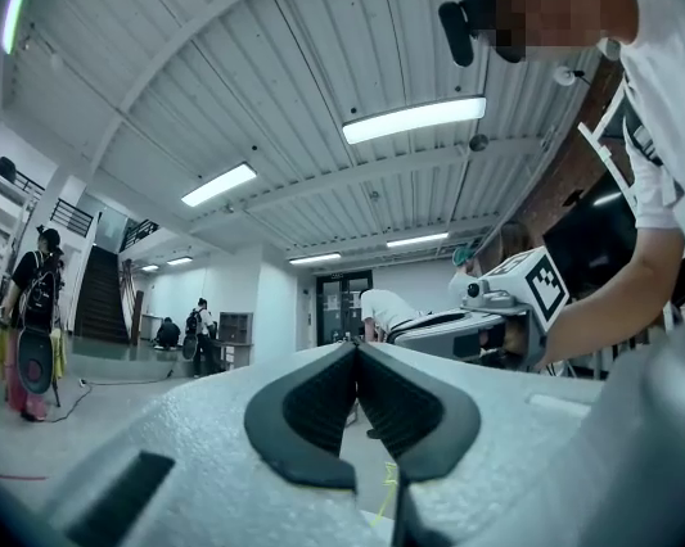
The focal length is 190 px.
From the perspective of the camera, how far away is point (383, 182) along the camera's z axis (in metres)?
2.598

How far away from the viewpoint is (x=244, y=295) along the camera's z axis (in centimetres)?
388.8

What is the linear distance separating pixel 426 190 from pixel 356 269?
246.6 cm

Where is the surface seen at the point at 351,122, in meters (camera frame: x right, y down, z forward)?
(0.059, -1.224, 1.299)

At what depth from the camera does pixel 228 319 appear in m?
3.819

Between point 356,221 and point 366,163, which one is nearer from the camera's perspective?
point 366,163

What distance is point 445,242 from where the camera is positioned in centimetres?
413.0

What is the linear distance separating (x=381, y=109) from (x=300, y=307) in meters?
4.283

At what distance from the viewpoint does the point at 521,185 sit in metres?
2.277

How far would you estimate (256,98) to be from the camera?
131.6 centimetres

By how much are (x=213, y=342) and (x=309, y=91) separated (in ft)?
14.024

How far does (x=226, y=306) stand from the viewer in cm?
397.8

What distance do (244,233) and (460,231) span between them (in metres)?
4.586

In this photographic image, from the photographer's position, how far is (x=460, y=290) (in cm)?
164.4

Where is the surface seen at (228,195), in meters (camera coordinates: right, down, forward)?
(-1.810, -1.173, 2.662)

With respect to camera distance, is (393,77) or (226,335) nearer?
(393,77)
